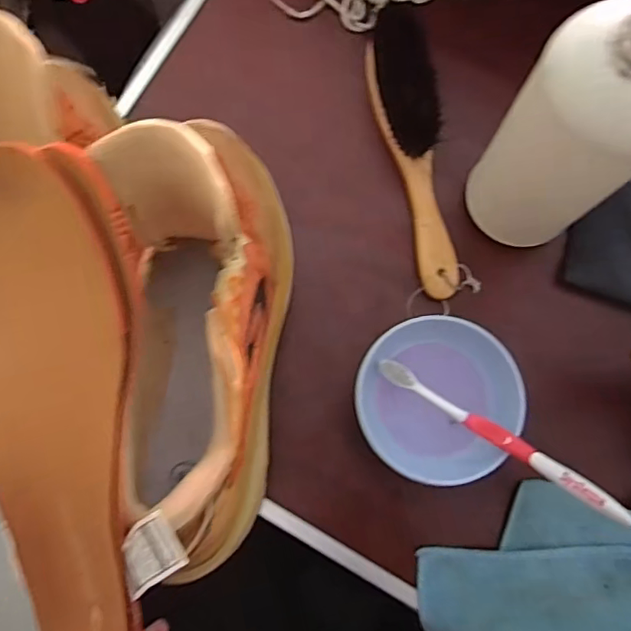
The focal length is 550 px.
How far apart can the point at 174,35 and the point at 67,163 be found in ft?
0.866

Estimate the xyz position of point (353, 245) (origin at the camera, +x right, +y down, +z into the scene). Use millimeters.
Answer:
(32, -59, 464)

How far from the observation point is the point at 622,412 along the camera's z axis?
1.457 feet

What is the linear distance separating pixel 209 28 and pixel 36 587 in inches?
17.10

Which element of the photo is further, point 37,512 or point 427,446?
point 427,446

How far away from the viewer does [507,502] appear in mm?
413

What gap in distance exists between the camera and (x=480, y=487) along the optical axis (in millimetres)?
418

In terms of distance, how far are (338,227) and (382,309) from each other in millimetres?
81

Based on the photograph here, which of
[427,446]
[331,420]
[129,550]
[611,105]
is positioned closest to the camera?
[611,105]

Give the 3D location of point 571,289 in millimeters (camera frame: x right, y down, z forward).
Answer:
(208, -21, 448)

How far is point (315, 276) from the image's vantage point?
460mm

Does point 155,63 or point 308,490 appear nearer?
point 308,490

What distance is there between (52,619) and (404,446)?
233mm

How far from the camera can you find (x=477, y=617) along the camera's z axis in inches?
15.11

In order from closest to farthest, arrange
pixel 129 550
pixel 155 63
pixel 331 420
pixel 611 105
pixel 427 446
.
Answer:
pixel 611 105 < pixel 129 550 < pixel 427 446 < pixel 331 420 < pixel 155 63

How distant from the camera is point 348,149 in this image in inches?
18.44

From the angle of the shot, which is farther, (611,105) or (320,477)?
(320,477)

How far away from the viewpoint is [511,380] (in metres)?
0.380

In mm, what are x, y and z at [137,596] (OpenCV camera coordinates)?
(-91, 144, 289)

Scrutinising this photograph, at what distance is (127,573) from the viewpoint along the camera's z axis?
0.286 meters

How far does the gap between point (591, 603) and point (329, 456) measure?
20.1cm

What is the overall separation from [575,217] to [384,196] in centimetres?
15.1

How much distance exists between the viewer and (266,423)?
15.98 inches
